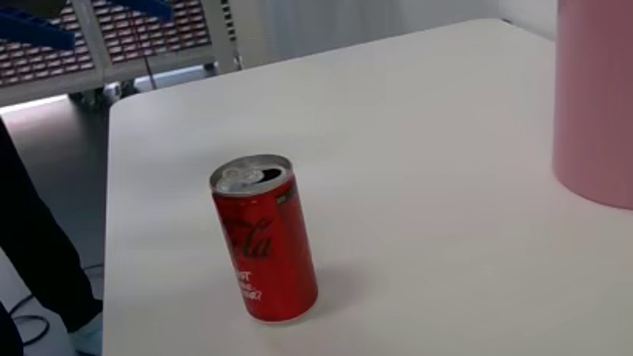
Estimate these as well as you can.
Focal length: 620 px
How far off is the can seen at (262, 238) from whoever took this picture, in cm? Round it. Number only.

37

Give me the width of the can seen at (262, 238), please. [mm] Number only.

50

